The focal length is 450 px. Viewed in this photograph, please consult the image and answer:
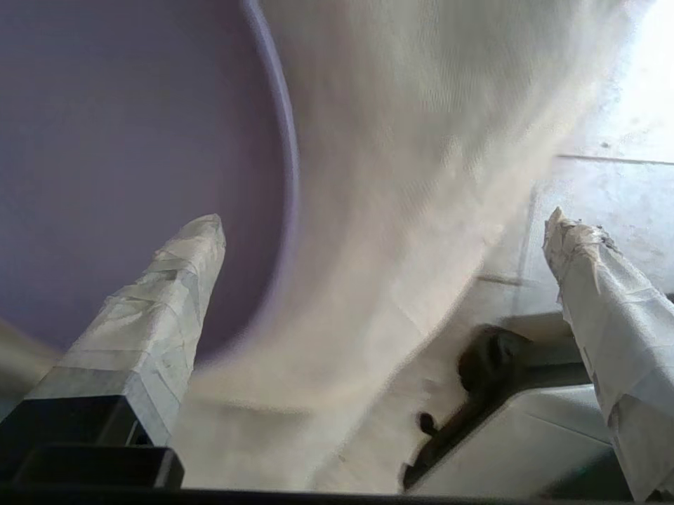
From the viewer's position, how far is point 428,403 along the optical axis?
0.78 metres

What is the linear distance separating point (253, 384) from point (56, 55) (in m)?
0.14

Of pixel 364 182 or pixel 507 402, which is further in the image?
pixel 507 402

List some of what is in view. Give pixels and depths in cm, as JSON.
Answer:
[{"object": "plate", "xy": [76, 155], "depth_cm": 17.6}]

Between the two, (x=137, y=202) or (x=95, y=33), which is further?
(x=137, y=202)

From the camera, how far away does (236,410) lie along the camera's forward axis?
0.22m

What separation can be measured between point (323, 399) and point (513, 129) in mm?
135

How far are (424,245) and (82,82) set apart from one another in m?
0.13

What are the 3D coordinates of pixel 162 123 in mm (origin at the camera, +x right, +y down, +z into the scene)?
(-59, -44, 155)

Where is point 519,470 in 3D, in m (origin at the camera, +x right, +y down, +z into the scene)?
(0.184, 0.220, 0.444)

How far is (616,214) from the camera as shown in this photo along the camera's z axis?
21.52 inches

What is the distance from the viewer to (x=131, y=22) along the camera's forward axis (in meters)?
0.14

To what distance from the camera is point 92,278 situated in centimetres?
20.0

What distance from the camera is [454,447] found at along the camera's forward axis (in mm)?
471

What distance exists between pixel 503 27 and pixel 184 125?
0.337ft

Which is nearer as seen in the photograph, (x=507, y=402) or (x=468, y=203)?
(x=468, y=203)

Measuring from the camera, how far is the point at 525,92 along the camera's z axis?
131 millimetres

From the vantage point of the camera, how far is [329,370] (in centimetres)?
18.9
